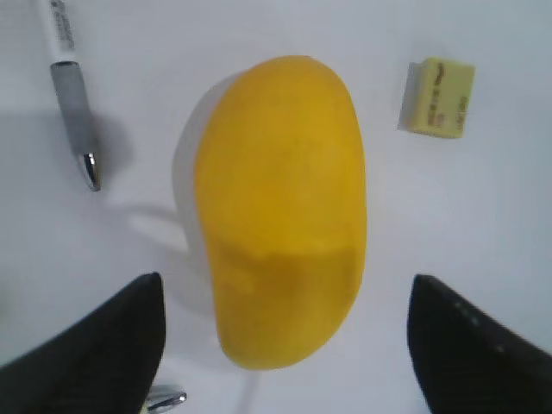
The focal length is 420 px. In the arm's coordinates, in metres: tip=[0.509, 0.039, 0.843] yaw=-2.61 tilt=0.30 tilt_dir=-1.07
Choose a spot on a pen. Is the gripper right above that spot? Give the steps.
Pen: pixel (71, 94)
Spot straight below the gripper: (284, 290)
Offset right in the picture ≈ -0.088 m
Offset up in the picture ≈ 0.071 m
Picture right, in the arm's axes = (cos(yaw), sin(yaw)) = (cos(-2.61), sin(-2.61)) = (-0.862, -0.507)
Picture up, in the arm's axes = (-sin(yaw), cos(yaw)) = (0.507, -0.862)
Move = offset right × picture right + offset up × picture up = -0.088 × (-0.862, -0.507) + 0.071 × (0.507, -0.862) = (0.112, -0.017) m
Target = tip + move = (0.509, 0.039) + (0.112, -0.017) = (0.621, 0.022) m
Length of the move = √(0.112² + (-0.017)²) = 0.113 m
Lined up (within 0.02 m)? 0.113 ≥ 0.02, so no
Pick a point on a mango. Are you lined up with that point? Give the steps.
Mango: pixel (280, 206)
Spot straight below the gripper: (284, 290)
Offset right in the picture ≈ -0.002 m
Offset up in the picture ≈ 0.029 m
Picture right, in the arm's axes = (cos(yaw), sin(yaw)) = (cos(-2.61), sin(-2.61)) = (-0.862, -0.507)
Picture up, in the arm's axes = (-sin(yaw), cos(yaw)) = (0.507, -0.862)
Move = offset right × picture right + offset up × picture up = -0.002 × (-0.862, -0.507) + 0.029 × (0.507, -0.862) = (0.016, -0.024) m
Target = tip + move = (0.509, 0.039) + (0.016, -0.024) = (0.525, 0.015) m
Length of the move = √(0.016² + (-0.024)²) = 0.029 m
Lined up (within 0.02 m)? 0.029 ≥ 0.02, so no
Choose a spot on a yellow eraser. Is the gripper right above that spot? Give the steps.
Yellow eraser: pixel (439, 97)
Spot straight below the gripper: (284, 290)
Offset right in the picture ≈ 0.067 m
Offset up in the picture ≈ 0.072 m
Picture right, in the arm's axes = (cos(yaw), sin(yaw)) = (cos(-2.61), sin(-2.61)) = (-0.862, -0.507)
Picture up, in the arm's axes = (-sin(yaw), cos(yaw)) = (0.507, -0.862)
Move = offset right × picture right + offset up × picture up = 0.067 × (-0.862, -0.507) + 0.072 × (0.507, -0.862) = (-0.021, -0.096) m
Target = tip + move = (0.509, 0.039) + (-0.021, -0.096) = (0.488, -0.057) m
Length of the move = √((-0.021)² + (-0.096)²) = 0.098 m
Lined up (within 0.02 m)? 0.098 ≥ 0.02, so no
